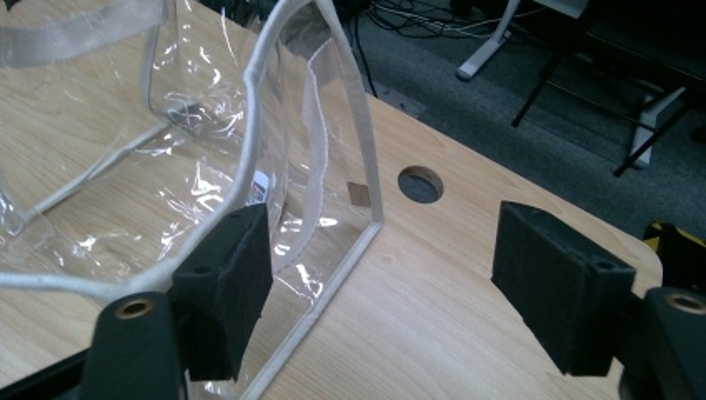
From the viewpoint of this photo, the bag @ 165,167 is 13.5in away.
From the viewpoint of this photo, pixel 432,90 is 60.1in away.
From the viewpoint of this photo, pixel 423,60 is 64.5in away.
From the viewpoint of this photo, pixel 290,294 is 11.6in away.
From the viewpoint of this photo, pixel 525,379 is 11.2in away.
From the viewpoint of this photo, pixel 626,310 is 2.7in away.
